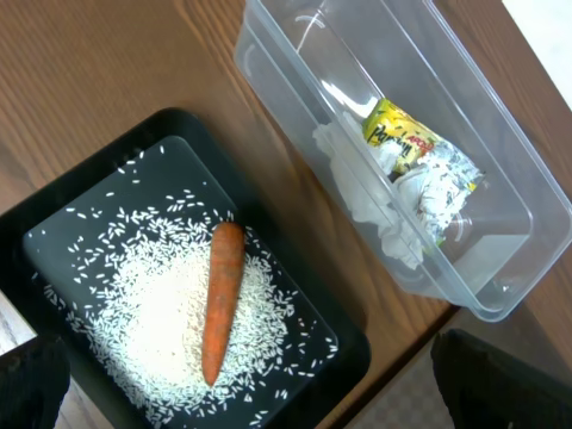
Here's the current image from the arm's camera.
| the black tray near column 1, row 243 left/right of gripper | Left. |
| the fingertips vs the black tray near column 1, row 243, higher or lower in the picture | Lower. |
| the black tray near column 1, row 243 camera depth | 29.2 cm. |
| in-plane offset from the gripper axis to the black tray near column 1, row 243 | Left 18.7 cm; down 7.5 cm. |
